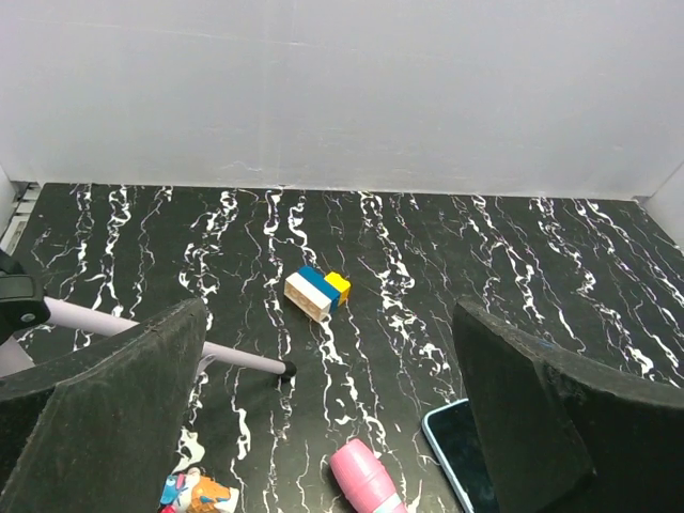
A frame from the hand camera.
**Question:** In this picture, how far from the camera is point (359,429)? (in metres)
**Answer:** 0.456 meters, roughly.

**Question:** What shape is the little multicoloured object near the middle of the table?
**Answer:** It is a small rectangular block with a smaller piece sticking out at one end.

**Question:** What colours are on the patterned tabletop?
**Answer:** Black with white veins

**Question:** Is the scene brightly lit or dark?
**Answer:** Fairly bright and evenly lit

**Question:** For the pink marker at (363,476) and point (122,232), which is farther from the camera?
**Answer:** Point (122,232) is further away.

